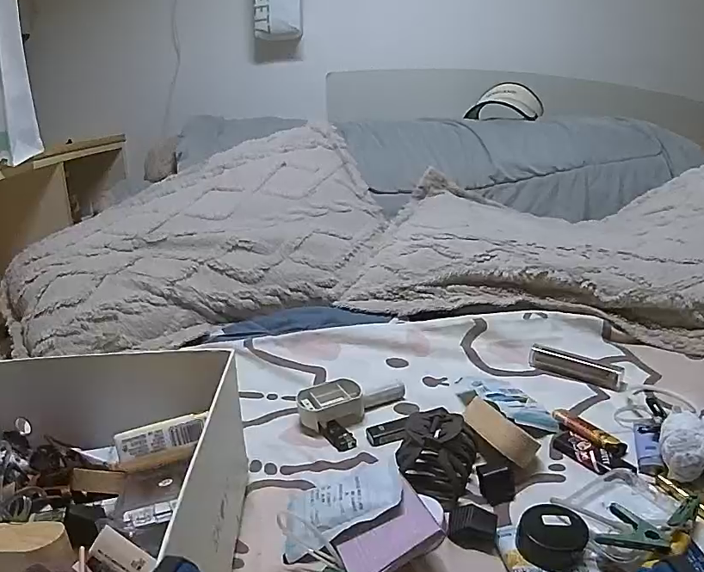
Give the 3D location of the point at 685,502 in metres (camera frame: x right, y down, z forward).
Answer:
(0.229, 0.140, 0.288)

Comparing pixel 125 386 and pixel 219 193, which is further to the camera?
pixel 219 193

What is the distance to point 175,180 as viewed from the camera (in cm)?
90.3

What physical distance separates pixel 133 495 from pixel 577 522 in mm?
300

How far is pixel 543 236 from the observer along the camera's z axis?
0.756 meters

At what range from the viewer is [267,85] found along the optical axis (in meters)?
1.298

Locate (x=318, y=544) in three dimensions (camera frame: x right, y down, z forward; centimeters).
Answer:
(-2.5, 16.9, 32.0)

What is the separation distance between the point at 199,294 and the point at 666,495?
24.02 inches

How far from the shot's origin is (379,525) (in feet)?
1.026

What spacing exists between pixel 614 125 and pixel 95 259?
3.427ft

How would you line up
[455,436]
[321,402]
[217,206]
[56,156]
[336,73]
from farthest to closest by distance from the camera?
[336,73], [56,156], [217,206], [321,402], [455,436]

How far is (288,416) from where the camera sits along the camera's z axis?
50.5 cm

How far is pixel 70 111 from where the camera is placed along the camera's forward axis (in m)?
1.300

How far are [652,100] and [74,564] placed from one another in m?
1.593

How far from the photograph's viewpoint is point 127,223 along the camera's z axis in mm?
788

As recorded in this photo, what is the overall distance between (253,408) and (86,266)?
349 mm

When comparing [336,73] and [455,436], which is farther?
[336,73]

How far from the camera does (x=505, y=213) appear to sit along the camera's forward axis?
0.886 m

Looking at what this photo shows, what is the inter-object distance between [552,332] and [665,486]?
26.3 centimetres

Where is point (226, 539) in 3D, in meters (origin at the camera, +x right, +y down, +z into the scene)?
(-0.087, 0.161, 0.312)

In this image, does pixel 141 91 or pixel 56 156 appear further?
pixel 141 91

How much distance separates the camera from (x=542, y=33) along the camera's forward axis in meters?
1.234

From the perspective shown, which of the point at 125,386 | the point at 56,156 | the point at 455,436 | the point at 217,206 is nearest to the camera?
the point at 455,436
